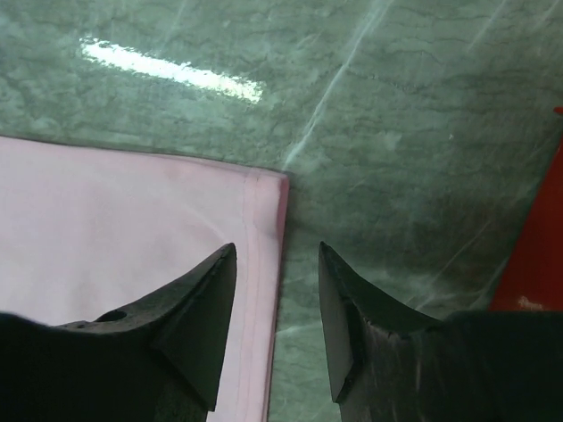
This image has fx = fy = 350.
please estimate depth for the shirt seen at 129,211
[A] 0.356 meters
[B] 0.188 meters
[B]
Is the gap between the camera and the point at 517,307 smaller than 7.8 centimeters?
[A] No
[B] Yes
[A]
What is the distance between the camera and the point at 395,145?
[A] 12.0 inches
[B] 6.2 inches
[B]
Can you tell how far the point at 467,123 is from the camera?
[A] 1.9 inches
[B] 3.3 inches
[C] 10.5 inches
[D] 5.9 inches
[D]
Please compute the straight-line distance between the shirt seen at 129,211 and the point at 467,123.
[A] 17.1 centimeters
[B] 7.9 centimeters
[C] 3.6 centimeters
[A]
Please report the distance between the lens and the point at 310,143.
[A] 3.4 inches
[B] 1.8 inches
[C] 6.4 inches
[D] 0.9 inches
[C]
